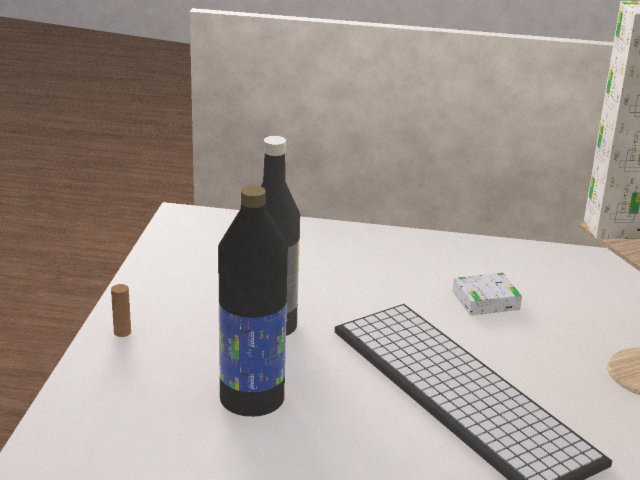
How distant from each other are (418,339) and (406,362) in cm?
6.3

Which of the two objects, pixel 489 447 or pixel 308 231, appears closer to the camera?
pixel 489 447

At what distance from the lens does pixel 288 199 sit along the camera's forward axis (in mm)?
1536

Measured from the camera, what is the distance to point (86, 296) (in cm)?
340.6

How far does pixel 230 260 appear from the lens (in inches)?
53.03

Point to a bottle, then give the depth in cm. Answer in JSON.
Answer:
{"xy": [252, 309], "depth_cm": 137.1}

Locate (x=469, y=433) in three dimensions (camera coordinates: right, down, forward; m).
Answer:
(0.193, 0.250, 1.412)

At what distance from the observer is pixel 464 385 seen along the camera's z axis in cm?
150.0

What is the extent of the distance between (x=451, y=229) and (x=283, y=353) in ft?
2.813

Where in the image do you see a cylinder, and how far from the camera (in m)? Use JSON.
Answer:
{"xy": [121, 310], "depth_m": 1.584}

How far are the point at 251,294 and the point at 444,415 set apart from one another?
31.0 centimetres

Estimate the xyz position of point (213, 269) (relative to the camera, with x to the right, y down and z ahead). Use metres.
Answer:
(-0.174, 0.048, 1.789)

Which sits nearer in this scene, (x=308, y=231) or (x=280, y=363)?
(x=280, y=363)

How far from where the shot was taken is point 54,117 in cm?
467.4

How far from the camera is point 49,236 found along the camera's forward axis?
3.740 metres

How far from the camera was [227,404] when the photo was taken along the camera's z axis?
1.457m

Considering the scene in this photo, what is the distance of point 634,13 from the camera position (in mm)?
1309

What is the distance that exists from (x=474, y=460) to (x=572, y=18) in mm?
3868

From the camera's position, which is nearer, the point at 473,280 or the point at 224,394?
the point at 224,394
